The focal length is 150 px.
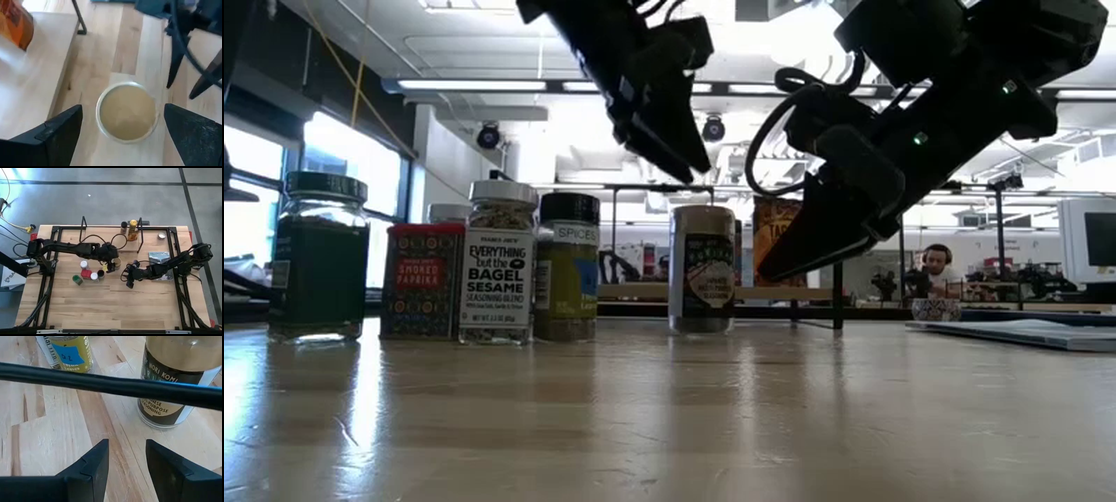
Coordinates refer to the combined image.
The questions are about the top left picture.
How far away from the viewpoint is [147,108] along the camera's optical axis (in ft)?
0.461

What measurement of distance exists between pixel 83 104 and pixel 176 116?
19.5 centimetres

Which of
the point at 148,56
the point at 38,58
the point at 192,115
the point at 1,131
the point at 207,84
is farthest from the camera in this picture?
the point at 148,56

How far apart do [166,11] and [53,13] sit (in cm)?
20.9

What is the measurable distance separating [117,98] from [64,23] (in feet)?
0.633

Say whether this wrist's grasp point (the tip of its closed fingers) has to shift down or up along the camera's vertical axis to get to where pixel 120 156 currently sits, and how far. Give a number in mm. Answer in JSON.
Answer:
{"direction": "down", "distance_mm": 95}

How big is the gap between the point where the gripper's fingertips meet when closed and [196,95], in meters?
0.128

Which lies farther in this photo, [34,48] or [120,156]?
[34,48]

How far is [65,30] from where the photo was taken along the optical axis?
0.261 metres

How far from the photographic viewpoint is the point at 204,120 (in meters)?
0.077

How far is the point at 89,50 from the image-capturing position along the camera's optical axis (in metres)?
0.297

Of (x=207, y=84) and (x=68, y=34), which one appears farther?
(x=68, y=34)

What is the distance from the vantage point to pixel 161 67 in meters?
0.270

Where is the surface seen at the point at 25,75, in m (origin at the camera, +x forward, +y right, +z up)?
(0.239, -0.139, 0.012)

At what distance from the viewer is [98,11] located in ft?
1.074

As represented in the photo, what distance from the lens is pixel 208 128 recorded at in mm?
68

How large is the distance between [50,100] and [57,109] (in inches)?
1.82

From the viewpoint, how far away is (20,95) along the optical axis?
0.229 m

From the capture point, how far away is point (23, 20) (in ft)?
0.791

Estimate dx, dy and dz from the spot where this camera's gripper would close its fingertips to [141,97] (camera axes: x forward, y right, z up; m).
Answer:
(0.034, 0.021, 0.006)

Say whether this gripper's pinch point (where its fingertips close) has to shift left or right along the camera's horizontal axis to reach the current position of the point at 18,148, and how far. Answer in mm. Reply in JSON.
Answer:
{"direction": "left", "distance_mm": 35}

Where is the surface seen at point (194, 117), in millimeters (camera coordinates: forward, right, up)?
(80, 45, -18)

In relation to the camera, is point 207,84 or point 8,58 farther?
point 8,58

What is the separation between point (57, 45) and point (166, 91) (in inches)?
7.92

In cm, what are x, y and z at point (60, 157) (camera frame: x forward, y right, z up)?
(7.1, -2.4, -3.6)

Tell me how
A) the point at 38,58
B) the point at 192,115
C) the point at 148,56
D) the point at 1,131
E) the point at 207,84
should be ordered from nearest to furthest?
the point at 192,115
the point at 207,84
the point at 1,131
the point at 38,58
the point at 148,56

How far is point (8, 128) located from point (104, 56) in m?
0.196
